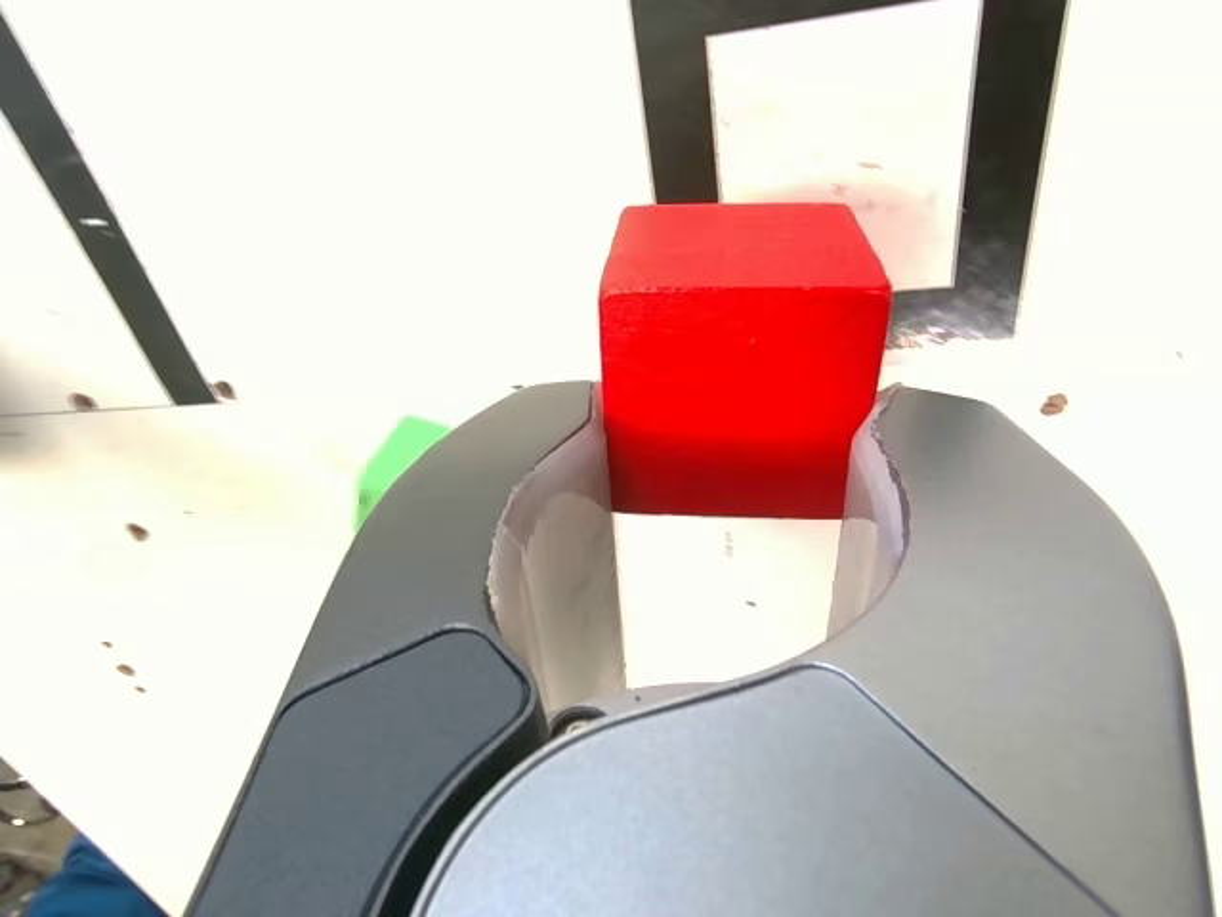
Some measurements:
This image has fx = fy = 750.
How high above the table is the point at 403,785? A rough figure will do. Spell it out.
seven inches
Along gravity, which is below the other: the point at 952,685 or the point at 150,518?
the point at 150,518
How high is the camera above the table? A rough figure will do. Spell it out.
eight inches
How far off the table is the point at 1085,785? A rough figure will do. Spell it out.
seven inches
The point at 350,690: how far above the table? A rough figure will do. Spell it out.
seven inches
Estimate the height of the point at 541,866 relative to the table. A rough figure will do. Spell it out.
seven inches
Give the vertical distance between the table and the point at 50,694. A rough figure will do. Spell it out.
zero inches
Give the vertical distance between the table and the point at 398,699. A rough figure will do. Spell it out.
seven inches
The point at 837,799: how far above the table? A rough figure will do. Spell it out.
seven inches
